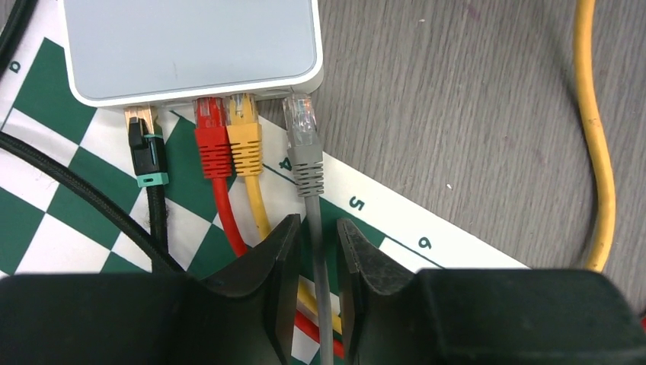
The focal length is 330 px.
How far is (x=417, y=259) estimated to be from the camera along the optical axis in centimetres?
15.1

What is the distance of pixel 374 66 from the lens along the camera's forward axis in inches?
5.89

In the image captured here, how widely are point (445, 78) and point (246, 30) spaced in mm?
89

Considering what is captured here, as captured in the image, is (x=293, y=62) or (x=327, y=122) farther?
(x=327, y=122)

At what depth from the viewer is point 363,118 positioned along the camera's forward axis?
151 millimetres

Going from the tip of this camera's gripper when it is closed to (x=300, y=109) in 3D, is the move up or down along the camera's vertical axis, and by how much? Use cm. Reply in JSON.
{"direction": "up", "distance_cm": 4.8}

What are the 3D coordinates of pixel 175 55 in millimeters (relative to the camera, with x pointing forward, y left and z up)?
(129, 58, 51)

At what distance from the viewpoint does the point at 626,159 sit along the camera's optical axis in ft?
0.482

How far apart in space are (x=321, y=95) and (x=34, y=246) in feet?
0.516

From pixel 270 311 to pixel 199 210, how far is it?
0.100 m

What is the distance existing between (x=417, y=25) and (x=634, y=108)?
10.4cm

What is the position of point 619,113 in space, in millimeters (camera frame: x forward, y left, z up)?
(146, -133, 31)

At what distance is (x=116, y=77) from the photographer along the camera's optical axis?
13.0cm

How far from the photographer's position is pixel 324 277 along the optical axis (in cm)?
14.6

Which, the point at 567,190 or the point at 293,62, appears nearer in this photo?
the point at 293,62

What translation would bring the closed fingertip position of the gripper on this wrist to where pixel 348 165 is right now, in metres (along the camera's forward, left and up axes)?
(0.002, -0.015, 0.027)

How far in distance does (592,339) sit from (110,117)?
0.596ft

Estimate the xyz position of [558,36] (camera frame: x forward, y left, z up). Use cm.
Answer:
(14.6, -10.6, 6.6)

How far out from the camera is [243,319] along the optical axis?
0.048 metres

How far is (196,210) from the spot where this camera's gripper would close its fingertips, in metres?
0.057

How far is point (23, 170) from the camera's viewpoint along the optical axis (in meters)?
0.157

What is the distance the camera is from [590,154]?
0.146 metres

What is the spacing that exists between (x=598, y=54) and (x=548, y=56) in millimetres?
22

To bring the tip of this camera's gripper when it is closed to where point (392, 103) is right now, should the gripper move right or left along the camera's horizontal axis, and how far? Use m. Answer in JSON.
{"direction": "right", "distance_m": 0.035}

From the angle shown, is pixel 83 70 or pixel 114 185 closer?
pixel 83 70
